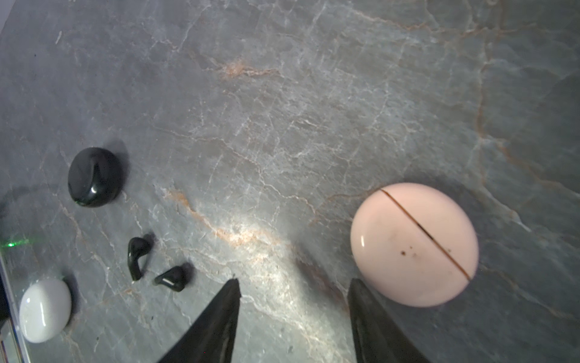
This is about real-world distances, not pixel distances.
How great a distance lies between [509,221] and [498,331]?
4.6 cm

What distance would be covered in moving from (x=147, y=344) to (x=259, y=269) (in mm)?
115

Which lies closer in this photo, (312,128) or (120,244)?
(312,128)

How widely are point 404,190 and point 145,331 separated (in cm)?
20.8

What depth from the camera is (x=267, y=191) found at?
13.3 centimetres

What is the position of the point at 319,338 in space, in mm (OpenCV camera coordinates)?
(14, 86, 114)

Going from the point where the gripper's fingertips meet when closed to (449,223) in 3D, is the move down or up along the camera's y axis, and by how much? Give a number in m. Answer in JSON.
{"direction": "up", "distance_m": 0.032}

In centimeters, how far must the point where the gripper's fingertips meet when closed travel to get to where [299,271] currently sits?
2.8

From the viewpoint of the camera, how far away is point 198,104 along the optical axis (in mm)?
160

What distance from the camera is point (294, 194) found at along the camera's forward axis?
0.414 feet

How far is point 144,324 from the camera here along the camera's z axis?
159mm

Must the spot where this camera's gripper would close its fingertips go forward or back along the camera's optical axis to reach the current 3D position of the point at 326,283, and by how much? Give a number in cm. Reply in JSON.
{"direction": "forward", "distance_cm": 2.1}

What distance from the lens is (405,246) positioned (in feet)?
0.28

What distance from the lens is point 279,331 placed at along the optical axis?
122mm

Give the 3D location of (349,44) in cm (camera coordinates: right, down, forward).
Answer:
(3.4, -7.3, 12.3)

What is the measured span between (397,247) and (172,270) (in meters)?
0.14

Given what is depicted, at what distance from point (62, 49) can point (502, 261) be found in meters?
0.43

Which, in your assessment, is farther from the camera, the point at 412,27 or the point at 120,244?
the point at 120,244

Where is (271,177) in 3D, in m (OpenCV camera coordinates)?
(-0.014, 0.002, 0.133)

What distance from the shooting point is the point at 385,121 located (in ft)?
0.37

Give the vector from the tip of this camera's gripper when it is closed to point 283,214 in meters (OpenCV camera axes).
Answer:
(-0.005, -0.027, 0.033)

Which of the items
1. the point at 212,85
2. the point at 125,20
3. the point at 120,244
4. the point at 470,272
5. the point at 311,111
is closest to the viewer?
the point at 470,272

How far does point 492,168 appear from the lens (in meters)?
0.10

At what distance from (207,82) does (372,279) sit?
0.17 m

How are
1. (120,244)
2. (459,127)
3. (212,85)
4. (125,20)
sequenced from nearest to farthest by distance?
(459,127) < (212,85) < (120,244) < (125,20)

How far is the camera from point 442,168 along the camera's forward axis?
0.10 metres

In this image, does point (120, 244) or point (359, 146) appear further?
point (120, 244)
